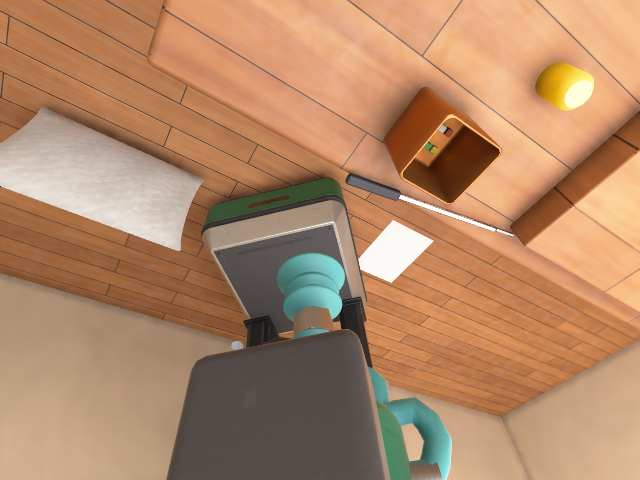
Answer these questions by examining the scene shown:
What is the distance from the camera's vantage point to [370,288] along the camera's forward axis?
168.5 cm

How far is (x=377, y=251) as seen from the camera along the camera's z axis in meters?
1.539

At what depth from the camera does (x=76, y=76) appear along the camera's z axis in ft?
3.420

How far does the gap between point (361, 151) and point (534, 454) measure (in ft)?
9.004

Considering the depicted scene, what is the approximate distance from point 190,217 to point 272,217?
0.398m

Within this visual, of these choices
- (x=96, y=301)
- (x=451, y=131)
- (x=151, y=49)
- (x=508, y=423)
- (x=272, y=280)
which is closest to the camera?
(x=151, y=49)

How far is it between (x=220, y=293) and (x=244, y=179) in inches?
23.55

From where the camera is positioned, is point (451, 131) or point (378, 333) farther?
point (378, 333)

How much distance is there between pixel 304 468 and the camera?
4.9cm

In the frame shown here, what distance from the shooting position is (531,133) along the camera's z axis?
46.4cm

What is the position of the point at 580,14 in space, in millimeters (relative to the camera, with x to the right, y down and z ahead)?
(271, -235, 383)

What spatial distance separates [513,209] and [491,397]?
7.698ft

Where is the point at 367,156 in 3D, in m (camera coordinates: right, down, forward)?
(0.061, -0.106, 0.469)

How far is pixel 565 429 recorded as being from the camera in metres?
2.261

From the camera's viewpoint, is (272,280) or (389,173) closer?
(389,173)

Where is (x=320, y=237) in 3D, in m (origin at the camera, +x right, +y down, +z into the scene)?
(0.002, -0.008, 1.152)

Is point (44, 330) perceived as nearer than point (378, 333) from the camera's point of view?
Yes

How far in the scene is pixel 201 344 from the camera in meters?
1.742

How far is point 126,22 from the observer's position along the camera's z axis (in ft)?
3.179

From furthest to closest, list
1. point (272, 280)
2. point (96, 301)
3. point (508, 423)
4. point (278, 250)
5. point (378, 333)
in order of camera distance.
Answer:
point (508, 423)
point (378, 333)
point (96, 301)
point (272, 280)
point (278, 250)

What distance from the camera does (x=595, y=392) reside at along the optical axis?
2200mm

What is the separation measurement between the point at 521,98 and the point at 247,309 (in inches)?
44.04

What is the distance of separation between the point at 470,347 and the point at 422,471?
2199 millimetres
